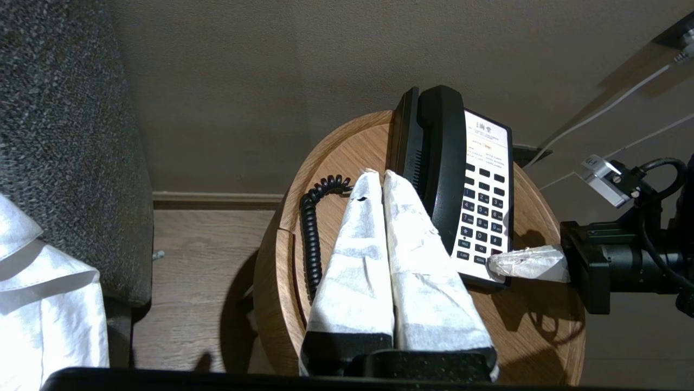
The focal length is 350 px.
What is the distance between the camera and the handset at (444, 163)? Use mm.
359

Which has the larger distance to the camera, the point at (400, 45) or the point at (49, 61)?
point at (400, 45)

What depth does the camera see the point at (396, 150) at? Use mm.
410

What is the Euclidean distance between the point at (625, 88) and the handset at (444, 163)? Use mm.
533

